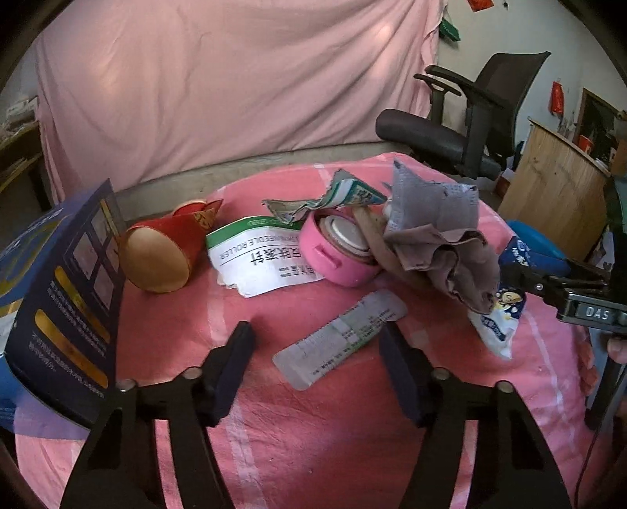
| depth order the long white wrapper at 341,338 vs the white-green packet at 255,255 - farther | The white-green packet |
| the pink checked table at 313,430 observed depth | 3.4 inches |
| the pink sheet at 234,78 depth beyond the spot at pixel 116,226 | 21.8 inches |
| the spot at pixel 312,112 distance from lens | 35.3 inches |
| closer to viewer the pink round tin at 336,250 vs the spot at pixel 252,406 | The spot at pixel 252,406 |
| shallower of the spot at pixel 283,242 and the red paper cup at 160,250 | The red paper cup at 160,250 |
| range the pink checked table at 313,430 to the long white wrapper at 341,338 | 1.9 inches |
